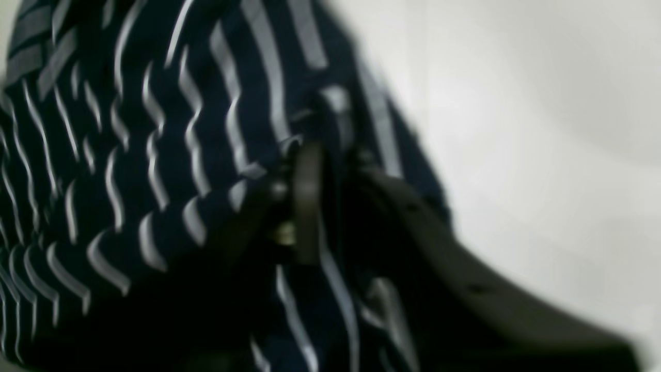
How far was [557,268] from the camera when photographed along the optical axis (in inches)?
6.48
